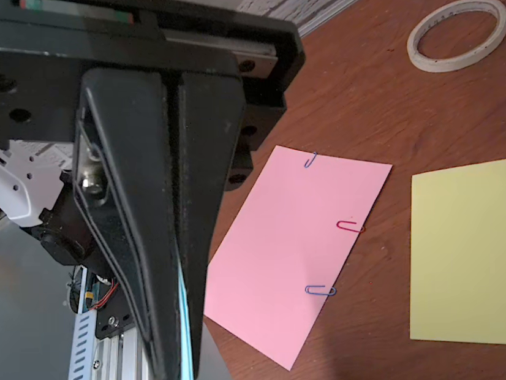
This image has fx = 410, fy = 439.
(1) How long would the pink sheet be if I held it up to a ruler in centimetres?
Solution: 20.4
(2) What's the depth of the tape roll at (x=490, y=5) in this frame in centimetres?
Solution: 42.4
